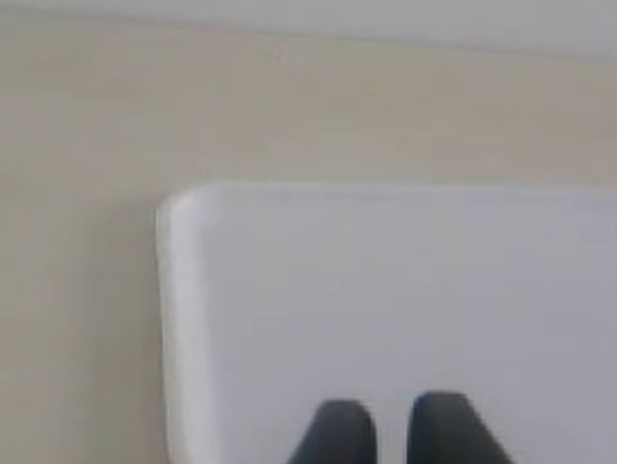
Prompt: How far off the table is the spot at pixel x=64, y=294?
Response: 0.0 inches

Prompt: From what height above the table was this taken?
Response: 10.6 inches

